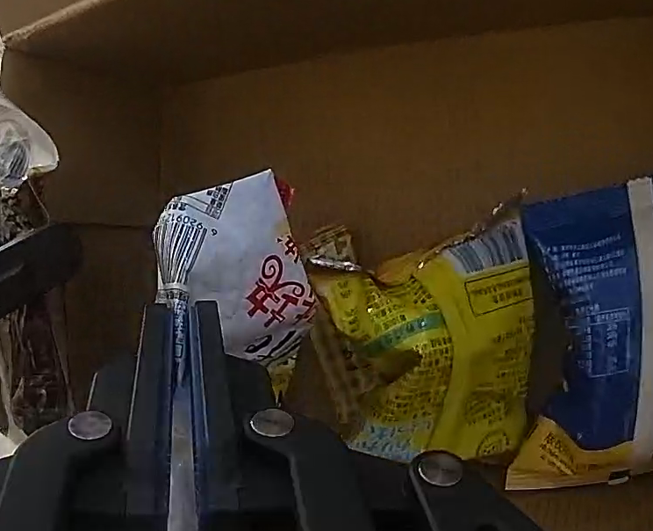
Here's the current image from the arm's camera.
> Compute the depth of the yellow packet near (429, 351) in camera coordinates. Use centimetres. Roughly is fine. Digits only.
16
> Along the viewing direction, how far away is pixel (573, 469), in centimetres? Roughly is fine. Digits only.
17
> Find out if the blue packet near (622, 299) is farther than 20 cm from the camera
no
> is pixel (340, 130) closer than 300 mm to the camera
yes
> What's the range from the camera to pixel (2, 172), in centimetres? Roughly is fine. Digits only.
16
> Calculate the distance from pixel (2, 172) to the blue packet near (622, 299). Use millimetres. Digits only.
214
